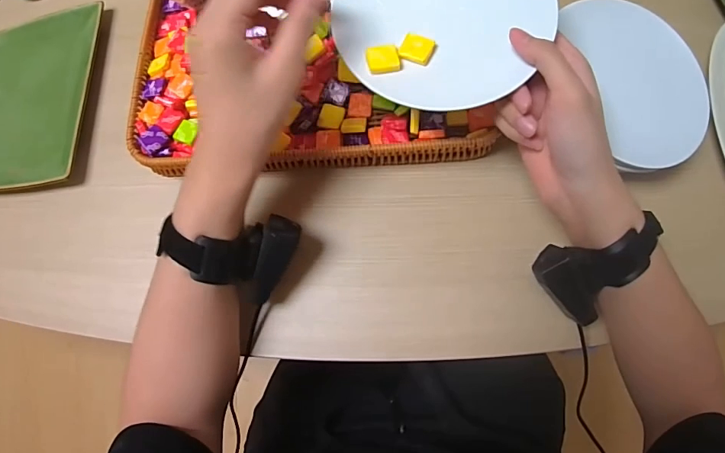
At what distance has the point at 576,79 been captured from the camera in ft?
0.906

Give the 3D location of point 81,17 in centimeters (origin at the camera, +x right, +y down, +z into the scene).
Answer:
(-33.8, -24.7, 45.2)

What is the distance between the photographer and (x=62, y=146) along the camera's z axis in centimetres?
41.9

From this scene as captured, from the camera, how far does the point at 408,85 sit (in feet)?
1.062

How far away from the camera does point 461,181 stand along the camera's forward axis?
1.335ft

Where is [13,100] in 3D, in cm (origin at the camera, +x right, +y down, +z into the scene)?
(-41.6, -14.1, 43.3)

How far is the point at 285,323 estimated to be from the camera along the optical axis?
16.08 inches

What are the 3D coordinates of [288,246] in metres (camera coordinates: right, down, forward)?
(-0.057, 0.016, 0.361)

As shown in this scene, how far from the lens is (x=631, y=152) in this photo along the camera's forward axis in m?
0.346

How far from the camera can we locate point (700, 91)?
13.67 inches

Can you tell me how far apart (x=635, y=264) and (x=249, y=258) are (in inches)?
11.54

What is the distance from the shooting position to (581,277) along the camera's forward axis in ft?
1.068

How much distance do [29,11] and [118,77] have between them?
0.830 feet

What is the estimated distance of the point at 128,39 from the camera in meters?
0.470

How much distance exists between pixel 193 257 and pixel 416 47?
22.2cm
